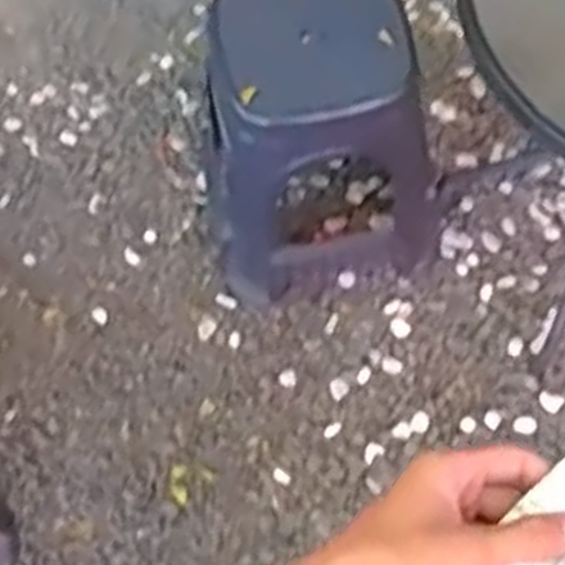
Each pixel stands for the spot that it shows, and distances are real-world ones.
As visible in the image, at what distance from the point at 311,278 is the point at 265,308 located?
9.8cm

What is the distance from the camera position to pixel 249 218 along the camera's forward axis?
166.9 centimetres

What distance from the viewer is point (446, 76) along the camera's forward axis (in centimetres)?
192.4

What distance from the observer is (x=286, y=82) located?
1.36 metres

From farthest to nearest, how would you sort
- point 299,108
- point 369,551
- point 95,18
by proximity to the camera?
point 95,18 → point 299,108 → point 369,551

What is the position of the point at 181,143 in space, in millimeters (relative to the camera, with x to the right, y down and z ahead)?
(-195, -269, 1893)

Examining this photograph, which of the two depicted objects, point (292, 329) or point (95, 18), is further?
point (95, 18)

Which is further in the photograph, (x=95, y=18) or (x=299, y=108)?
(x=95, y=18)

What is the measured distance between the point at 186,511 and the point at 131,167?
673mm

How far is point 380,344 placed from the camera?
1680 mm

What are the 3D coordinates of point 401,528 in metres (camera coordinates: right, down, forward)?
(0.054, 0.111, 0.453)

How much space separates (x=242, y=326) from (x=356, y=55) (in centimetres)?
56.1

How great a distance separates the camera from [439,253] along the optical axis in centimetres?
174.3

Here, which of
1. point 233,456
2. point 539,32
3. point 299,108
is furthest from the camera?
point 233,456

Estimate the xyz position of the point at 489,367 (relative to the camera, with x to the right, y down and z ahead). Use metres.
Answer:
(0.346, 0.142, 1.656)

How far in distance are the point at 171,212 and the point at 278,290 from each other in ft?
0.92

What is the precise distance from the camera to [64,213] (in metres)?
1.86

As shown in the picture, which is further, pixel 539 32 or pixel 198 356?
pixel 198 356

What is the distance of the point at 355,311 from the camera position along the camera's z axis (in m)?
1.73

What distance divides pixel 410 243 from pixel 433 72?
391 millimetres

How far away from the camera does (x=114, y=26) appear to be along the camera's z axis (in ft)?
6.76

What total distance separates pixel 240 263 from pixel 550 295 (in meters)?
0.53

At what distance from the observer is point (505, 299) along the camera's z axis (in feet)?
5.57
